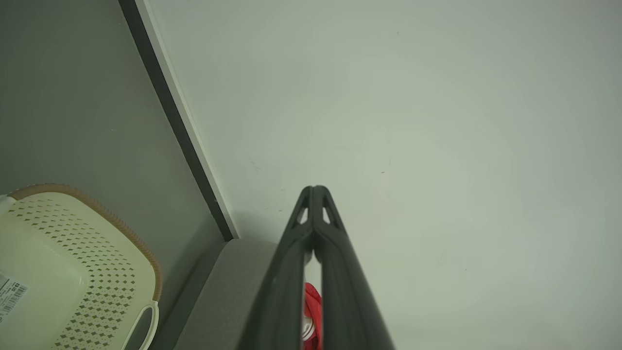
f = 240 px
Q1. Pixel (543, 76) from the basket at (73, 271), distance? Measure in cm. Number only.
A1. 101.9

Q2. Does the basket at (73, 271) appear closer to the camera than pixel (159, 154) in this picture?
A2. Yes

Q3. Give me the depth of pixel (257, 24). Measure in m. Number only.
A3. 0.482

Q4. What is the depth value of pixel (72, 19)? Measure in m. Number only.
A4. 0.392

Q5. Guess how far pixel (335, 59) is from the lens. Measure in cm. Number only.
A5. 51.7

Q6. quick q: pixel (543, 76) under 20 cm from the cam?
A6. No

